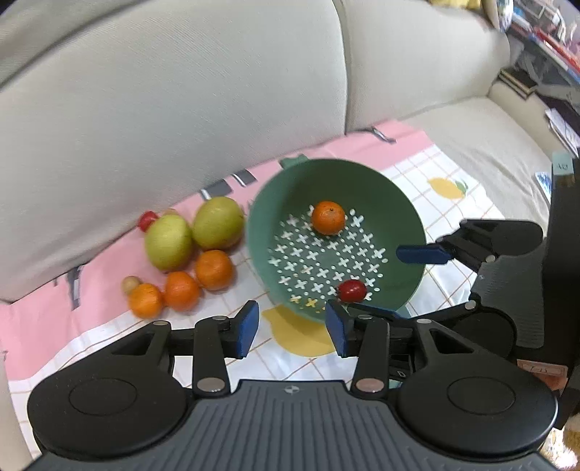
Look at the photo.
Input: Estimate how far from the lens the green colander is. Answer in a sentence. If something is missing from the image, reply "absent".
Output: The distance from the camera to the green colander is 0.306 meters.
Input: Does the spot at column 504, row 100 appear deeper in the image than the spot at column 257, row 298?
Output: yes
